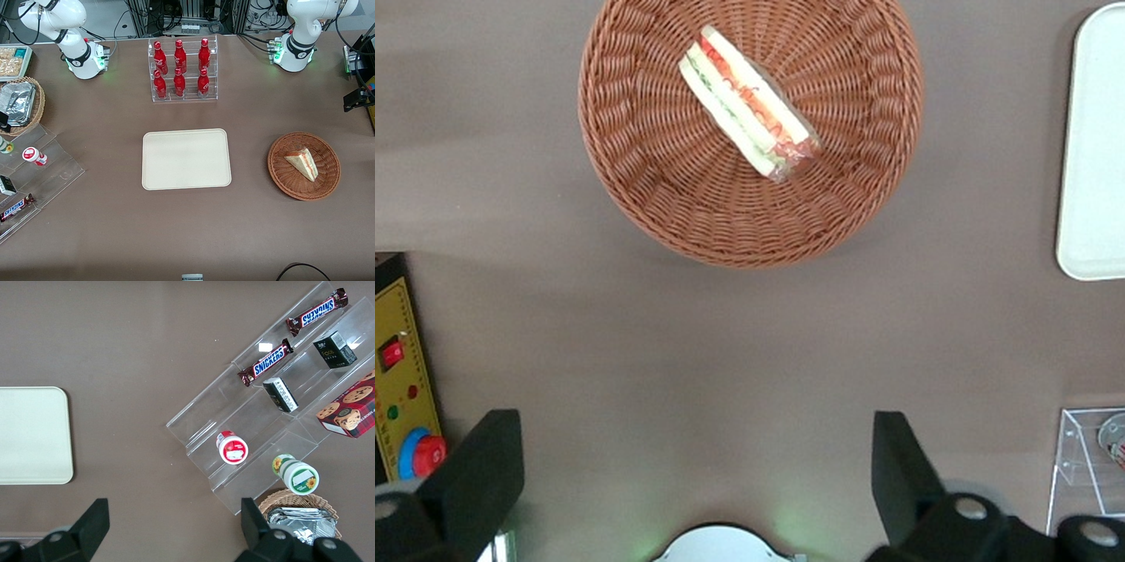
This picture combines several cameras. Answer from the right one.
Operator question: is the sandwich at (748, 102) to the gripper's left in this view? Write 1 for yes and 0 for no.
0
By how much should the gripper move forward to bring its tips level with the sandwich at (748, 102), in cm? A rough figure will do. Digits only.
32
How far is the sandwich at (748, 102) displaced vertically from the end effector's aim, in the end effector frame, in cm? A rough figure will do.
up by 10
